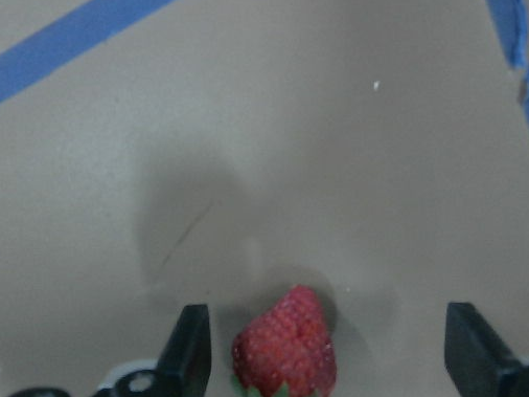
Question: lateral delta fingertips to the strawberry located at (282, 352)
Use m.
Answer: 0.014 m to the left

